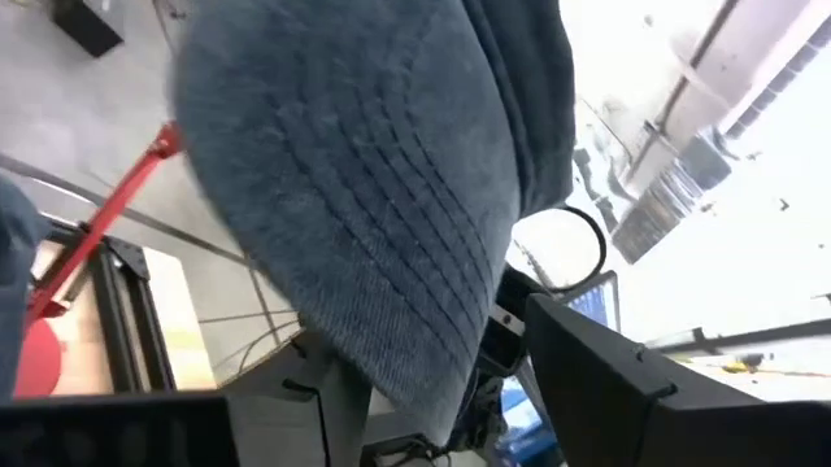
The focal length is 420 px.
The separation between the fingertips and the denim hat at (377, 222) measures 4.0 centimetres.
